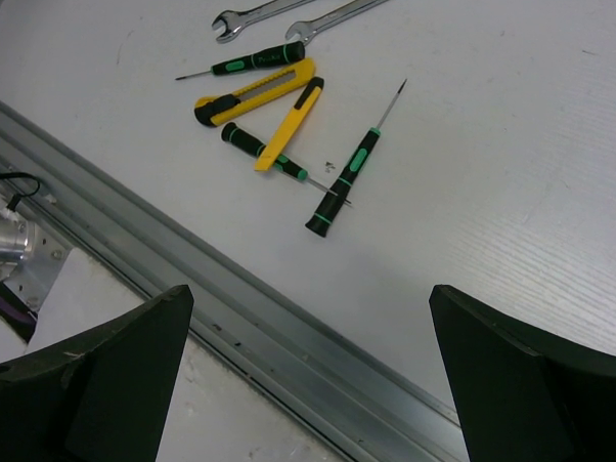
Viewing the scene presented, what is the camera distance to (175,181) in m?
0.406

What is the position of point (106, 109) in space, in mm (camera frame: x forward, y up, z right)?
(459, 139, -229)

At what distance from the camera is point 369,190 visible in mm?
329

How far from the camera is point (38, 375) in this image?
0.236 ft

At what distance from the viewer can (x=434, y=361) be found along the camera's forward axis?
293mm

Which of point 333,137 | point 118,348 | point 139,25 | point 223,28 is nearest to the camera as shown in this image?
point 118,348

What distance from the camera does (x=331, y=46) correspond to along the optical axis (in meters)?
0.361

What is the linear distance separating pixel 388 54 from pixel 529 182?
15.7cm

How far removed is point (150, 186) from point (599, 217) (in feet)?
1.285

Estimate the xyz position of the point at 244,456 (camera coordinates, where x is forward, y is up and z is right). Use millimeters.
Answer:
(332, -187, -53)

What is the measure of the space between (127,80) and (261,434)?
0.394 metres

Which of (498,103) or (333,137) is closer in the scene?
(498,103)

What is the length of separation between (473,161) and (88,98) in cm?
43.2

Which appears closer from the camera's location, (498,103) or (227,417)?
(498,103)

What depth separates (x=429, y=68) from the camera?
0.325 meters

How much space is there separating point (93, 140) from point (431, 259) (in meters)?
0.393

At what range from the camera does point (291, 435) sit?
1.056 ft

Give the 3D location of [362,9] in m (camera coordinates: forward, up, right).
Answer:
(0.353, 0.196, 0.048)

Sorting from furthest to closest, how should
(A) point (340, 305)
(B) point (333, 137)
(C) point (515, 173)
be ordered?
(B) point (333, 137)
(A) point (340, 305)
(C) point (515, 173)

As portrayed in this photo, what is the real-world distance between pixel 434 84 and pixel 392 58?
0.044 meters

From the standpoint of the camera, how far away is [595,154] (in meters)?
0.272

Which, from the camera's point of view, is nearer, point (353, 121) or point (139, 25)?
point (353, 121)

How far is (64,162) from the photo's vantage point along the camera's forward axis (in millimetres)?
485
